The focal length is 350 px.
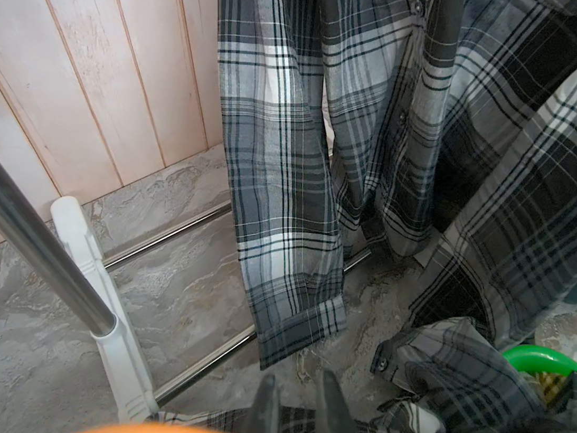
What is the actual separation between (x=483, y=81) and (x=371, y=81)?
0.088 m

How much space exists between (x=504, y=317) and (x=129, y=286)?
39.6 centimetres

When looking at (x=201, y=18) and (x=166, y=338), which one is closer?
(x=166, y=338)

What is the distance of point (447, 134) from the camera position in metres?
0.306

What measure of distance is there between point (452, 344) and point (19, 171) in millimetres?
507

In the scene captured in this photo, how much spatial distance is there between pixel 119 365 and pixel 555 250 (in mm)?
375

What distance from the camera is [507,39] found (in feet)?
0.776

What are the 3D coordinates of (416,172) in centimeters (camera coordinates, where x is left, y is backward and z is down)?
(-11.9, -32.3, -3.8)

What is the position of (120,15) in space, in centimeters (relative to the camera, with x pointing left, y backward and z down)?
(19.2, -39.5, -21.7)

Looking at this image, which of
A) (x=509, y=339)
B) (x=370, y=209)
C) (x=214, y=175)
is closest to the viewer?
(x=509, y=339)

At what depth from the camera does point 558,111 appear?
213 millimetres

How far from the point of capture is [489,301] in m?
0.313

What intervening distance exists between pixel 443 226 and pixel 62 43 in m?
0.452

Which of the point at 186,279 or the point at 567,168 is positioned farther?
the point at 186,279

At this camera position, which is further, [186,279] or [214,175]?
[214,175]

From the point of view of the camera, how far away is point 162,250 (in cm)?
47.0

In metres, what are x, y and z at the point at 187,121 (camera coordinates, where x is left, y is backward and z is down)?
(0.153, -0.536, -0.137)

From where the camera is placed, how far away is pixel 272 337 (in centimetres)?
37.4

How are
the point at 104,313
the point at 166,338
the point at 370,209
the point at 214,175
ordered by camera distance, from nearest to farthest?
the point at 104,313
the point at 166,338
the point at 370,209
the point at 214,175

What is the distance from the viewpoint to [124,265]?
1.494ft

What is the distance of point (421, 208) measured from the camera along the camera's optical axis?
353mm

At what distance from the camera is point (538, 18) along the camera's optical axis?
8.60 inches

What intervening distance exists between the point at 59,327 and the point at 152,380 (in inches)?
4.90
